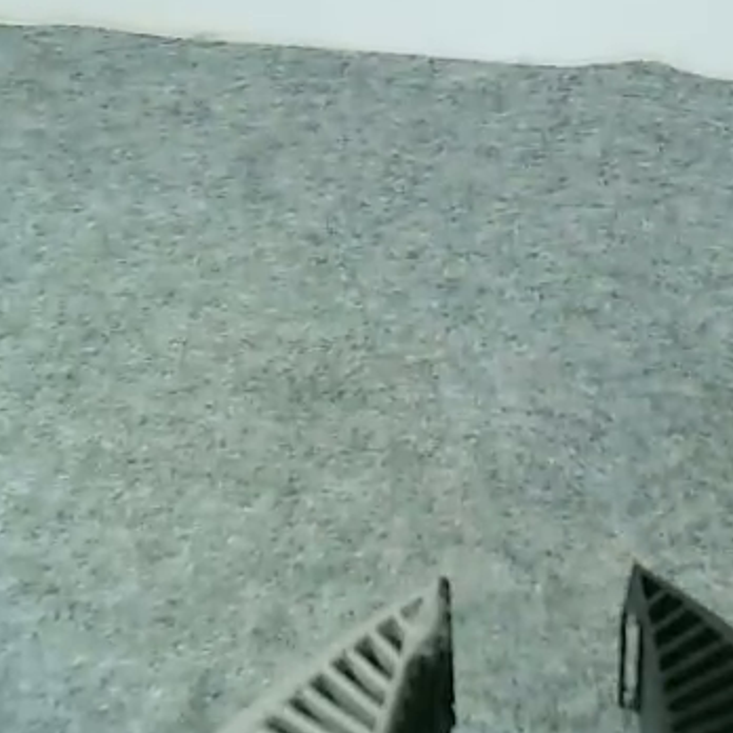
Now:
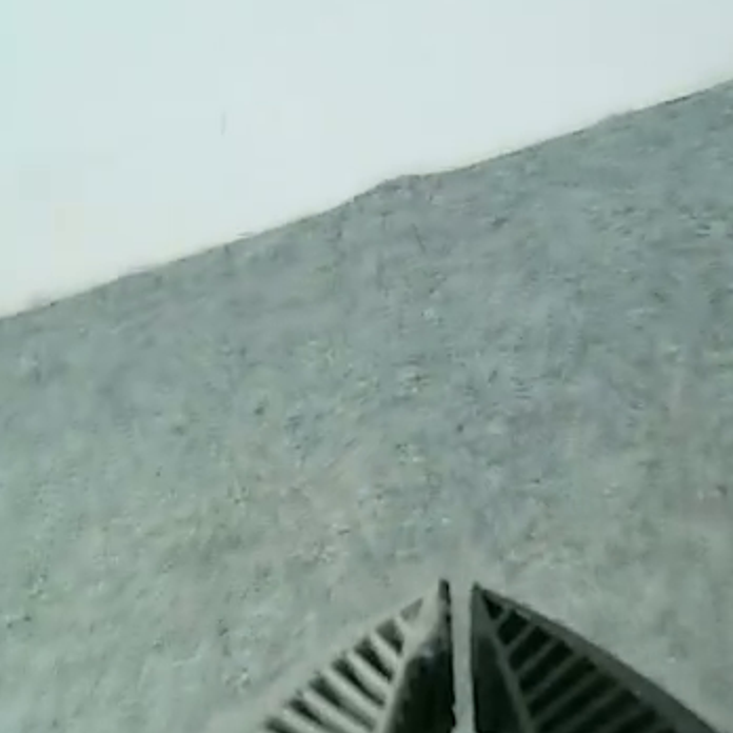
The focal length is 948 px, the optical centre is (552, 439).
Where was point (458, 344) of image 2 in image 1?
[669, 275]
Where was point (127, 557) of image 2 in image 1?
[209, 357]
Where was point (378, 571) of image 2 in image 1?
[500, 501]
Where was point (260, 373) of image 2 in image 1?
[427, 214]
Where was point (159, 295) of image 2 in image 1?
[339, 82]
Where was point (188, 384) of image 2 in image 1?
[342, 192]
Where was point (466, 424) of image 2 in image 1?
[656, 371]
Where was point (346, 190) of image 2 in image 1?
[589, 52]
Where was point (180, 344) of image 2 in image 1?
[346, 144]
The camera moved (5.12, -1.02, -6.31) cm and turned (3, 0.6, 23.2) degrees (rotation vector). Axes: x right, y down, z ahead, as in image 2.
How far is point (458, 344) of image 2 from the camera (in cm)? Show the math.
Match in image 1: (669, 275)
Lens distortion: small
Without the rotation = (669, 275) rotated by (-3, -0.6, -23.2) degrees = (595, 294)
Shift in x = 595 - 458 = 137 px
Pixels from centre = 595 - 552 = 43 px
Depth = (focal length * move right - pixels from centre * move ahead) / shift = (948 * 5.12 - 43 * (-6.31)) / 137 = (4853.76 - (-271.33)) / 137 = 5125.09 / 137 = 37.4 cm
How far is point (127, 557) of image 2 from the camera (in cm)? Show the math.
Match in image 1: (209, 357)
Lens distortion: small
Without the rotation = (209, 357) rotated by (-3, -0.6, -23.2) degrees = (203, 549)
Shift in x = 203 - 127 = 76 px
Pixels from centre = 203 - 552 = -349 px
Depth = (focal length * move right - pixels from centre * move ahead) / shift = (948 * 5.12 - (-349) * (-6.31)) / 76 = (4853.76 - 2202.19) / 76 = 2651.57 / 76 = 34.9 cm
